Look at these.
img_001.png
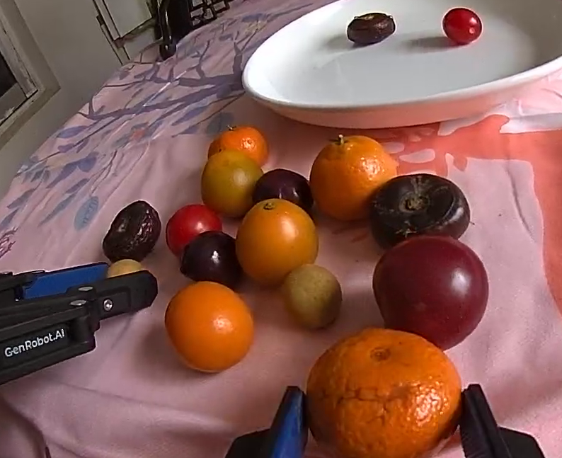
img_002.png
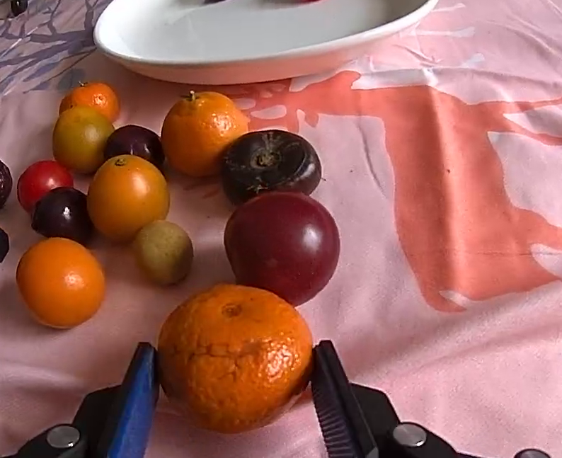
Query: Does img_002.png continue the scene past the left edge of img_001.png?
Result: no
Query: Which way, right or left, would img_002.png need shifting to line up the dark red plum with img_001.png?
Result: right
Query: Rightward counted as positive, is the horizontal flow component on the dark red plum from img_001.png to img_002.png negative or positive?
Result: negative
